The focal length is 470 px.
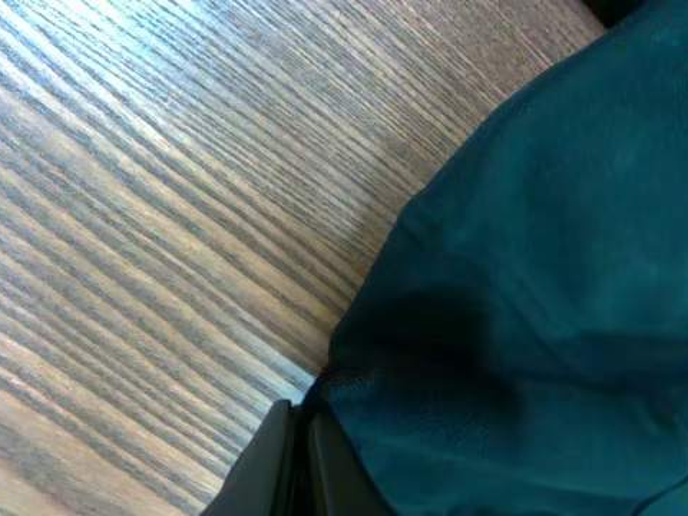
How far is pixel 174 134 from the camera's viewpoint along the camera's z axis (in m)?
0.130

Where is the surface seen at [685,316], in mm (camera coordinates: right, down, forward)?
(118, 20, 170)

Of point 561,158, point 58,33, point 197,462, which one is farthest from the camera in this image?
point 197,462

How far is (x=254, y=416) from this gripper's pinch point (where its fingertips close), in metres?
0.076

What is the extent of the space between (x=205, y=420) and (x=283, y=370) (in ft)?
0.110

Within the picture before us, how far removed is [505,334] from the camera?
16.3 cm

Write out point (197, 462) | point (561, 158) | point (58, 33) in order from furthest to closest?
point (197, 462)
point (561, 158)
point (58, 33)

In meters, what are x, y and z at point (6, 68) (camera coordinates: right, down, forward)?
(-0.090, -0.051, 0.117)

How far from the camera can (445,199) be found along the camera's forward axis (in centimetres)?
14.5

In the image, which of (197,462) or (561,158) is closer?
(561,158)

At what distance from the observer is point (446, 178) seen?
14.5cm

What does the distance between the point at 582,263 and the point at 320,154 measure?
0.302ft

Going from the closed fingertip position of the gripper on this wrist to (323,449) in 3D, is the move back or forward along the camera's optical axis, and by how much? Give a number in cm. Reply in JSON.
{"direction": "back", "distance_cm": 2.4}

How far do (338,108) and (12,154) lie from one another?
94mm

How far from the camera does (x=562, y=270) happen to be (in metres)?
0.157

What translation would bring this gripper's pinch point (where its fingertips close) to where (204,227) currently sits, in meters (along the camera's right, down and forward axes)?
(-0.034, -0.043, 0.045)

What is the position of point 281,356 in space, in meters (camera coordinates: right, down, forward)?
(-0.022, 0.034, 0.158)

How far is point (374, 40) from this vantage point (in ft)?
0.432

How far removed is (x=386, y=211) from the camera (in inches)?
5.83

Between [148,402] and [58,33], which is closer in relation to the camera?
[58,33]

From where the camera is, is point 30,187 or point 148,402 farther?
point 148,402

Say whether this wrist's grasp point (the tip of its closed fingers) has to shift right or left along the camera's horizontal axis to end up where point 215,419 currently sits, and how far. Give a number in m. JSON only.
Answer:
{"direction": "left", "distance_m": 0.037}

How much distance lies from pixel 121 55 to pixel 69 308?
0.257ft

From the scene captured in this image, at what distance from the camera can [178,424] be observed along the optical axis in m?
0.160

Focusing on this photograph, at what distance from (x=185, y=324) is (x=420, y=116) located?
9.8 centimetres

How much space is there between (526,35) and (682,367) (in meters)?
0.134

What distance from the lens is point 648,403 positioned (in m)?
0.184
